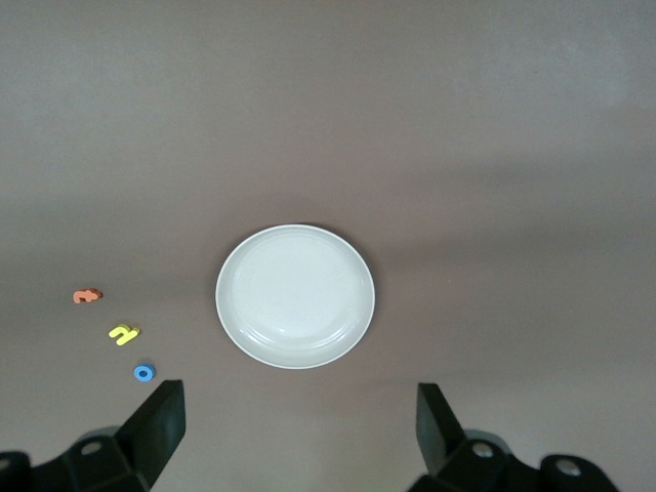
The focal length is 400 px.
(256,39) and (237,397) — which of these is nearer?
(256,39)

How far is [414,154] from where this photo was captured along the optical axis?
0.464 metres

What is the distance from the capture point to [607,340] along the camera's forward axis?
1.789ft

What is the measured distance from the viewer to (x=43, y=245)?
488mm

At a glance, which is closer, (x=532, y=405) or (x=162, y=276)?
(x=162, y=276)

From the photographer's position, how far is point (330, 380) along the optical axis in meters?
0.560

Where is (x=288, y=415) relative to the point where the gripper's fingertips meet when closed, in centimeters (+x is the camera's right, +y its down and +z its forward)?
(-5.1, 18.6, 41.4)

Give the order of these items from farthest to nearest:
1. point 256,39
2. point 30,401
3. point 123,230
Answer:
point 30,401
point 123,230
point 256,39

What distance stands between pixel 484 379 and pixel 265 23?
53.6 cm

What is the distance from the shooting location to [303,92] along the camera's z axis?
1.442 ft

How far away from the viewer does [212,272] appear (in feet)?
1.656

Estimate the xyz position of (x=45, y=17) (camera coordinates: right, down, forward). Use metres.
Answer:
(-0.297, -0.240, 0.411)

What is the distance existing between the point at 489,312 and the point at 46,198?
575 millimetres

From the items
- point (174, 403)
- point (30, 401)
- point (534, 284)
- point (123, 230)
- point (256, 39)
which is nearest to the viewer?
point (174, 403)

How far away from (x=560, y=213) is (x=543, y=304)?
0.125 m

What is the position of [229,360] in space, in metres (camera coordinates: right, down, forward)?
(-0.140, 0.156, 0.546)

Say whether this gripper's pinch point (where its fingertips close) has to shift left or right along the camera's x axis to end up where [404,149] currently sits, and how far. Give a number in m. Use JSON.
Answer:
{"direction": "right", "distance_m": 0.097}

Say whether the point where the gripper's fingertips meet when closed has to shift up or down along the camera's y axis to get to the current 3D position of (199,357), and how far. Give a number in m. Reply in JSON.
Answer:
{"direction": "down", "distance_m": 0.091}

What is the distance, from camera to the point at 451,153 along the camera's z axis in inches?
18.28

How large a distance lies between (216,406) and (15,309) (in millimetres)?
294

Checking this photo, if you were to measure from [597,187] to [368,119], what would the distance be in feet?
0.960

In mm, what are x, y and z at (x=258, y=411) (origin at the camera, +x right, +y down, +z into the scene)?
(-104, 239, 575)

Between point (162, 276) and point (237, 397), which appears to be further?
point (237, 397)

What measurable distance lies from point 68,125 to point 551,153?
560 mm

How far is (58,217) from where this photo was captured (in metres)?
0.477

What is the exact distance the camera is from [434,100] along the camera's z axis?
0.446 metres

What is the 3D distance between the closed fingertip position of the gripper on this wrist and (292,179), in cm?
33.8
